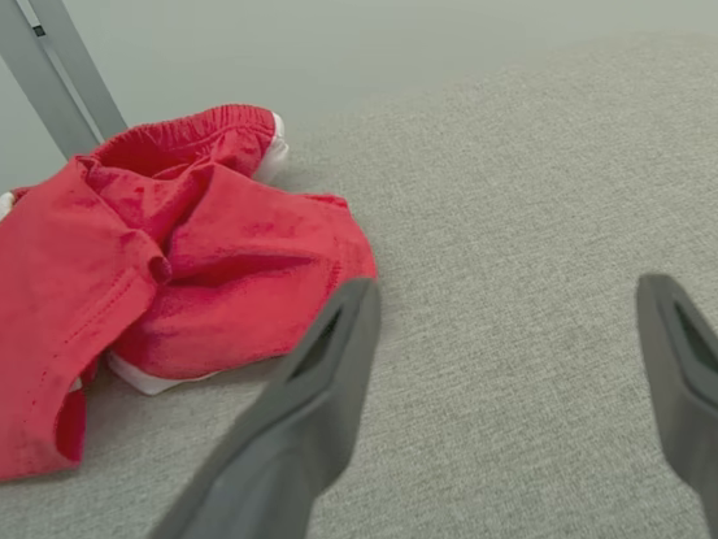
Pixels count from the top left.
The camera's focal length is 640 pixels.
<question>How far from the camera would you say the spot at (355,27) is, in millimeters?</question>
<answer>729 mm.</answer>
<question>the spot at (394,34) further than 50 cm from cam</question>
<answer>Yes.</answer>
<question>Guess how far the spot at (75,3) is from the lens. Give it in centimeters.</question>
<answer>69.6 cm.</answer>
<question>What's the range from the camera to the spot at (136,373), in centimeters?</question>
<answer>26.8 cm.</answer>
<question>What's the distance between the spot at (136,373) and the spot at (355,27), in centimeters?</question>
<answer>56.3 cm.</answer>
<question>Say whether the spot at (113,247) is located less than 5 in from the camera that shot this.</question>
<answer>No.</answer>
